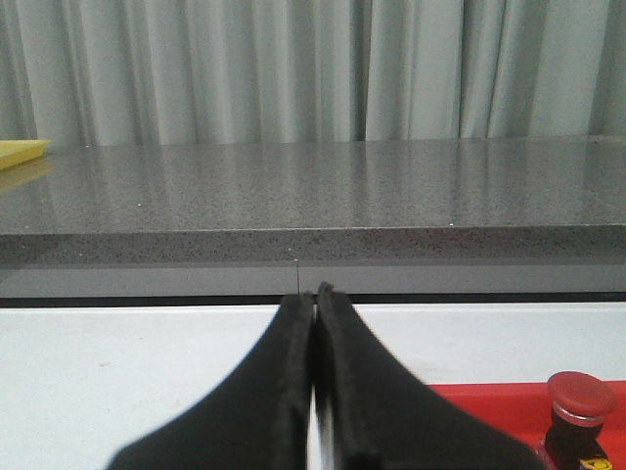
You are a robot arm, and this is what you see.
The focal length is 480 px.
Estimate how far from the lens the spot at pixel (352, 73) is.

1042 millimeters

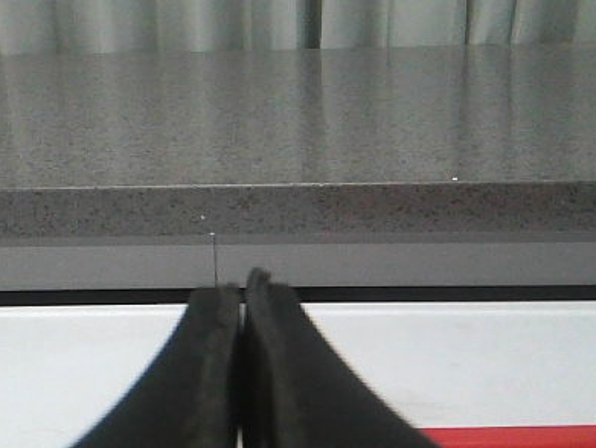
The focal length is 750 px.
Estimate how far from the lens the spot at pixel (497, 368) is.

511 millimeters

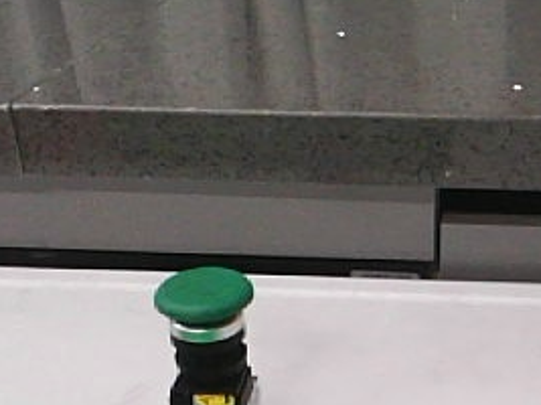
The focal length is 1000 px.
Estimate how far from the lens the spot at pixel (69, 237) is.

593 millimeters

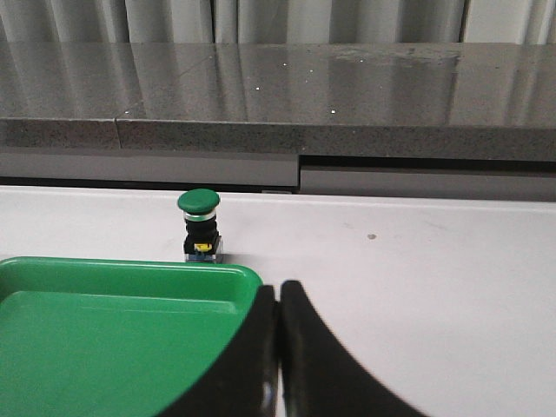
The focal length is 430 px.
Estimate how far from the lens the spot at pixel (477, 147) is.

488 millimeters

